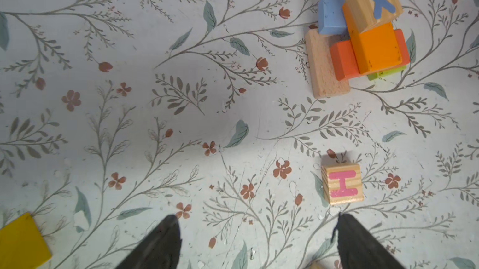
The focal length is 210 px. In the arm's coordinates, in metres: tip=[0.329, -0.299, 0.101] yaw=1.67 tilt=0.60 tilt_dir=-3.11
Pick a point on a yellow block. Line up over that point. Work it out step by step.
Yellow block: at (11, 251)
Where the gripper would land: (254, 180)
Offset right in the image ~ -0.189 m
Offset up in the image ~ -0.047 m
Image right, in the arm's axes = (cos(yaw), sin(yaw)) = (cos(1.67), sin(1.67)) = (-0.099, 0.995)
Image up, in the arm's axes = (-sin(yaw), cos(yaw)) = (-0.995, -0.099)
Move = offset right * image right + offset up * image up = -0.189 * (-0.099, 0.995) + (-0.047) * (-0.995, -0.099) = (0.065, -0.183) m
New position = tip + move = (0.329, -0.299) + (0.065, -0.183) = (0.394, -0.482) m
Length of the move = sqrt(0.065**2 + (-0.183)**2) = 0.194 m
Already lined up (within 0.02 m)? 0.194 >= 0.02, so no
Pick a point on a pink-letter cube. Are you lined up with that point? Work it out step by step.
Pink-letter cube: at (341, 183)
Where the gripper would land: (254, 180)
Offset right in the image ~ 0.075 m
Offset up in the image ~ -0.001 m
Image right, in the arm's axes = (cos(yaw), sin(yaw)) = (cos(1.67), sin(1.67)) = (-0.099, 0.995)
Image up, in the arm's axes = (-sin(yaw), cos(yaw)) = (-0.995, -0.099)
Move = offset right * image right + offset up * image up = 0.075 * (-0.099, 0.995) + (-0.001) * (-0.995, -0.099) = (-0.006, 0.075) m
New position = tip + move = (0.329, -0.299) + (-0.006, 0.075) = (0.323, -0.224) m
Length of the move = sqrt((-0.006)**2 + 0.075**2) = 0.075 m
Lined up (within 0.02 m)? 0.075 >= 0.02, so no
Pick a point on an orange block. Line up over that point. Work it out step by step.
Orange block: at (379, 49)
Where the gripper would land: (254, 180)
Offset right in the image ~ 0.096 m
Offset up in the image ~ 0.100 m
Image right, in the arm's axes = (cos(yaw), sin(yaw)) = (cos(1.67), sin(1.67)) = (-0.099, 0.995)
Image up, in the arm's axes = (-sin(yaw), cos(yaw)) = (-0.995, -0.099)
Move = offset right * image right + offset up * image up = 0.096 * (-0.099, 0.995) + 0.100 * (-0.995, -0.099) = (-0.109, 0.086) m
New position = tip + move = (0.329, -0.299) + (-0.109, 0.086) = (0.220, -0.213) m
Length of the move = sqrt((-0.109)**2 + 0.086**2) = 0.139 m
Already lined up (within 0.02 m)? 0.139 >= 0.02, so no
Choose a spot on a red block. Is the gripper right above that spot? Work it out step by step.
Red block: at (343, 59)
Where the gripper would land: (254, 180)
Offset right in the image ~ 0.074 m
Offset up in the image ~ 0.096 m
Image right, in the arm's axes = (cos(yaw), sin(yaw)) = (cos(1.67), sin(1.67)) = (-0.099, 0.995)
Image up, in the arm's axes = (-sin(yaw), cos(yaw)) = (-0.995, -0.099)
Move = offset right * image right + offset up * image up = 0.074 * (-0.099, 0.995) + 0.096 * (-0.995, -0.099) = (-0.103, 0.064) m
New position = tip + move = (0.329, -0.299) + (-0.103, 0.064) = (0.226, -0.235) m
Length of the move = sqrt((-0.103)**2 + 0.064**2) = 0.121 m
Lined up (within 0.02 m)? 0.121 >= 0.02, so no
